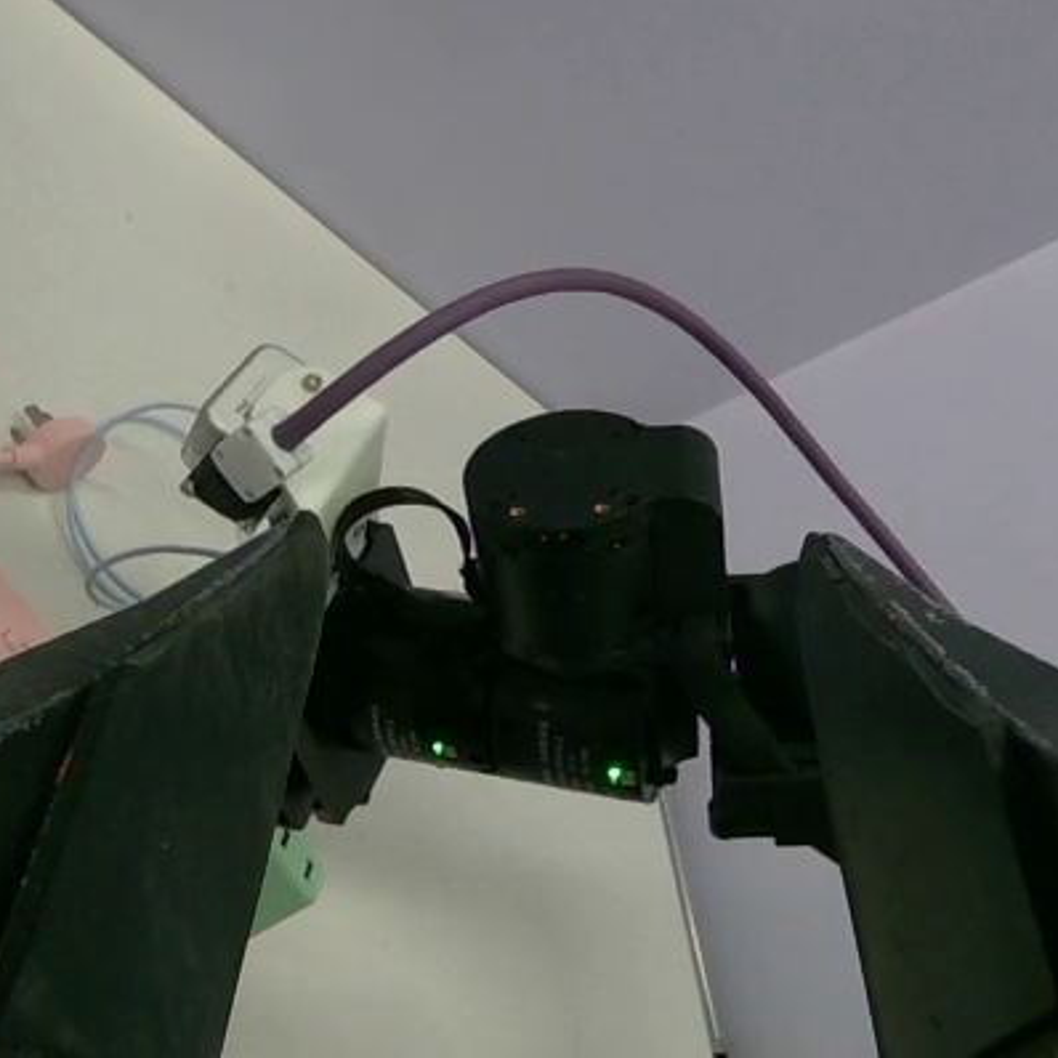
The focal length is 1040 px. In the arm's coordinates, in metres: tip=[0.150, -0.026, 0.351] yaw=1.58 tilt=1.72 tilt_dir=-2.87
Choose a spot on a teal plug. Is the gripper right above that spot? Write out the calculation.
Teal plug: pixel (291, 873)
Going straight down, the gripper lands: left of the image
Error right in the image ≈ 0.191 m
Error up in the image ≈ 0.144 m
Image right, in the arm's axes = (cos(yaw), sin(yaw)) = (cos(1.58), sin(1.58)) = (-0.009, 1.000)
Image up, in the arm's axes = (-sin(yaw), cos(yaw)) = (-1.000, -0.009)
Move = error right × image right + error up × image up = 0.191 × (-0.009, 1.000) + 0.144 × (-1.000, -0.009) = (-0.146, 0.190) m
New position = tip + move = (0.150, -0.026) + (-0.146, 0.190) = (0.004, 0.164) m
Distance to move = √((-0.146)² + 0.190²) = 0.240 m
Lined up (within 0.02 m)? 0.240 ≥ 0.02, so no
